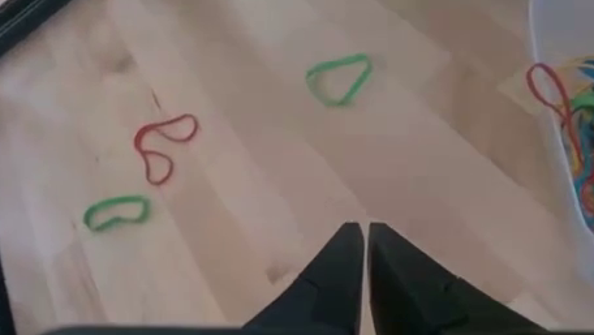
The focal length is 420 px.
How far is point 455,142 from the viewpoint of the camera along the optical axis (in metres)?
0.324

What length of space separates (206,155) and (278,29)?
15.4cm

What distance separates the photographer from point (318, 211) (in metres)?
0.342

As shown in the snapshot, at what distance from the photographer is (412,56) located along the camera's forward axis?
373 millimetres

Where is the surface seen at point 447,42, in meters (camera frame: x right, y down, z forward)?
(0.132, -0.109, 0.365)

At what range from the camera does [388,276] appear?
79mm

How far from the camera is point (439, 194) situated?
31.1cm

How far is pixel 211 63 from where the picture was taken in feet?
1.523

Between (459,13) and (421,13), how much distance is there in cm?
3.4

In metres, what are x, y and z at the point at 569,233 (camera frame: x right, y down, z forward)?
(0.180, 0.044, 0.267)

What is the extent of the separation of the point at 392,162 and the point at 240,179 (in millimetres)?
137

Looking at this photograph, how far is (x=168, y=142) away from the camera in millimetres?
438

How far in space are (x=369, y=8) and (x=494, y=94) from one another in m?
0.156

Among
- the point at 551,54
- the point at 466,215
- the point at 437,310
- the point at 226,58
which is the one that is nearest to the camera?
the point at 437,310

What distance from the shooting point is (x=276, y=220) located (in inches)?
13.91

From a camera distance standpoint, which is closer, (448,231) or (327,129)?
(448,231)

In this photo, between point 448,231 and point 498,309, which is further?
point 448,231

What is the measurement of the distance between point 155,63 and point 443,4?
0.319 metres

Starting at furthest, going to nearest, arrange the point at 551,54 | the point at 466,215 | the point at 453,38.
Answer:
1. the point at 453,38
2. the point at 551,54
3. the point at 466,215

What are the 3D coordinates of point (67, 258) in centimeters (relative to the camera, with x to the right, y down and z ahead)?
(-22.2, 8.9, 42.1)

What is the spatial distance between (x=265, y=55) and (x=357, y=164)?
16.8 cm

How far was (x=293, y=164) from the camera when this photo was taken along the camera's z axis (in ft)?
1.215
